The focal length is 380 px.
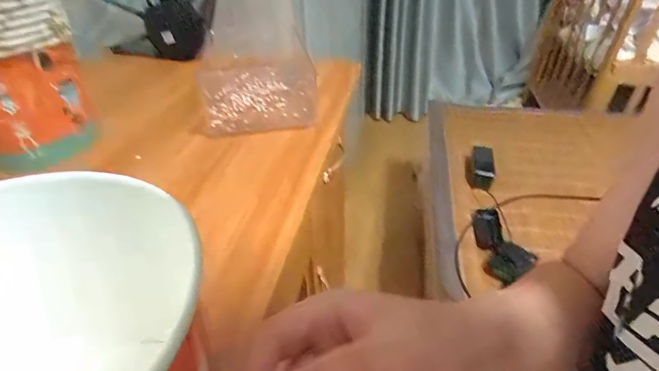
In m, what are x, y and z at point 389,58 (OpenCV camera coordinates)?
(0.301, -0.634, 1.897)

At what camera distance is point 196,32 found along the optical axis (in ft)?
2.552

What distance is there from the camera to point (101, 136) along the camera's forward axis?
1.619ft

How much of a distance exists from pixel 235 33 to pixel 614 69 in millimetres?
1203

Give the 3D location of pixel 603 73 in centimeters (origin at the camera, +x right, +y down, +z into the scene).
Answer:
(88.1, -36.1, 122.2)

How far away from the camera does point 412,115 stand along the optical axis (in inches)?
83.13

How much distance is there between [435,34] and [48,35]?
1.780 meters

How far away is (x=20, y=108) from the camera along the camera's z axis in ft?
1.339

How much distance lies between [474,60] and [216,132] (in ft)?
5.731

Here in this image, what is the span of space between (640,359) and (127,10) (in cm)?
94.8

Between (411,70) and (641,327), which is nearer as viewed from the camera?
(641,327)

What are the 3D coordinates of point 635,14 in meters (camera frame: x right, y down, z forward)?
(0.922, -0.515, 1.145)

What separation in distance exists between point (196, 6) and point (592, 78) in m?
1.235

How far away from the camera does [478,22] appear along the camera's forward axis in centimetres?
180.3

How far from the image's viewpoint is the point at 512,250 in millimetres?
767

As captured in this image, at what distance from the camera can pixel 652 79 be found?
1189 mm

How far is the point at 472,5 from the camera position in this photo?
1732 mm

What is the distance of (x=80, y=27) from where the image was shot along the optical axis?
2.461ft

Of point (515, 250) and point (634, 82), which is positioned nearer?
point (515, 250)

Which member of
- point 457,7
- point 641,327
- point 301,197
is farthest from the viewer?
point 457,7

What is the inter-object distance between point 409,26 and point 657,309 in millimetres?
1892

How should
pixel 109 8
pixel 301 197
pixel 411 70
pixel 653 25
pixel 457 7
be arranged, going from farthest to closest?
pixel 411 70, pixel 457 7, pixel 653 25, pixel 109 8, pixel 301 197

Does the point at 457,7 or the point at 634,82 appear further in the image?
the point at 457,7
